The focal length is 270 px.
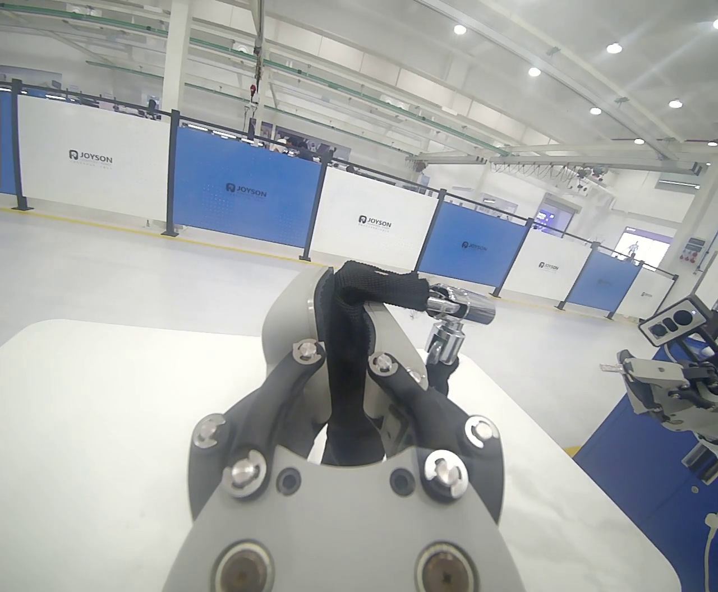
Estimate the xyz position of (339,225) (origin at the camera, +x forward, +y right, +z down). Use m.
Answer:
(3.201, -0.104, -0.841)

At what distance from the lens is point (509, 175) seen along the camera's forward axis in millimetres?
6022

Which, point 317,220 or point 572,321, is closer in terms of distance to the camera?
point 317,220

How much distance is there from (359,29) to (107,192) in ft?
14.088

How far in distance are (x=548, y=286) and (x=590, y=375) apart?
6.430 feet

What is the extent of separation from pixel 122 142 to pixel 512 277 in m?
4.930

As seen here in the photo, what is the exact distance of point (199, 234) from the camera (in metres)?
3.131

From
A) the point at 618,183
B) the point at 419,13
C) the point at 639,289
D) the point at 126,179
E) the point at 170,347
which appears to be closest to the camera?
the point at 170,347

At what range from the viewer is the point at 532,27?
302.0 centimetres

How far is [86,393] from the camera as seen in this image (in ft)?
1.215

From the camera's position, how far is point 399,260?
354.3cm

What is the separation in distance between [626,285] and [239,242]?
5986mm

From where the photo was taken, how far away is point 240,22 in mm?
4225

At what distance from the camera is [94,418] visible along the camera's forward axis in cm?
34.2

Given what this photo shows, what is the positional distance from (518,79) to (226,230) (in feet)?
17.658

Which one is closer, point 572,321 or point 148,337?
point 148,337

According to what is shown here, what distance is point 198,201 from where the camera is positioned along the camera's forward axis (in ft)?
9.279

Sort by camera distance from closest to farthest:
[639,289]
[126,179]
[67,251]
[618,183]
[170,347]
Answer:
1. [170,347]
2. [67,251]
3. [126,179]
4. [639,289]
5. [618,183]

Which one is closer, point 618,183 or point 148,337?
point 148,337

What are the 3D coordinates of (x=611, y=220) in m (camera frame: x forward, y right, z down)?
(5.798, 6.057, -1.739)

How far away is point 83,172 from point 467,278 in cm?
460.8

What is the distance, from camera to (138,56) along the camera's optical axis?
12.977ft

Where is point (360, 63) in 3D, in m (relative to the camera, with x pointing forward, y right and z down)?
(4.926, 0.236, -4.448)
